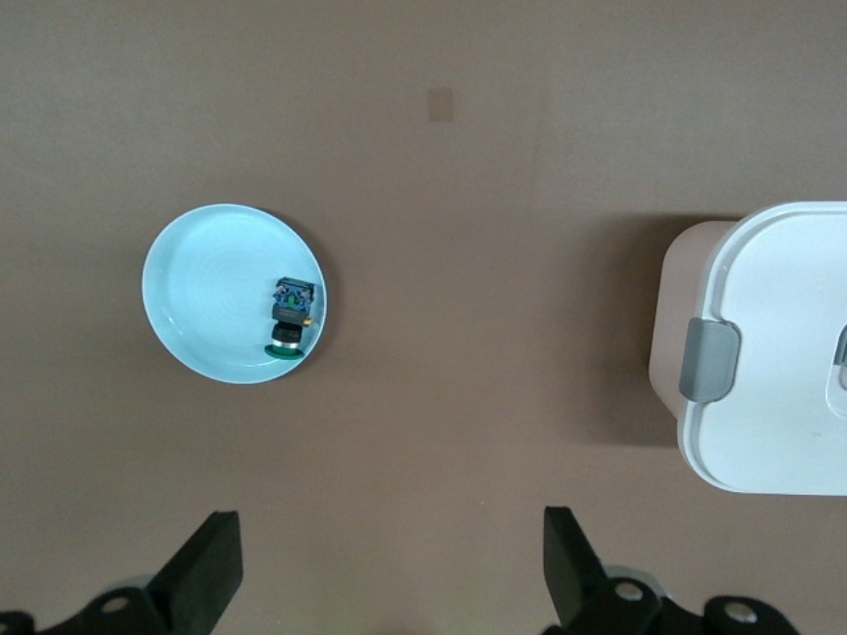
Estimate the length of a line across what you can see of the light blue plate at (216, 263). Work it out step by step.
Physical size ≈ 18.3 cm
Edges: (173, 354), (295, 233)
Size in the image = √((295 − 173)² + (354 − 233)²) = 172 px
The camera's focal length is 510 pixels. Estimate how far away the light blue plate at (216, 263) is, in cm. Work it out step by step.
Distance = focal length × physical size ÷ size in the image = 510 × 18.3 ÷ 172 = 54.3 cm
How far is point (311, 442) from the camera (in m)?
0.58
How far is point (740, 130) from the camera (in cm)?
48.6
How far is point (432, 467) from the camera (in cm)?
58.3
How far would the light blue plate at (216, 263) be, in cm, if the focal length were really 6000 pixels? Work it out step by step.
Distance = focal length × physical size ÷ size in the image = 6000 × 18.3 ÷ 172 = 638.4 cm
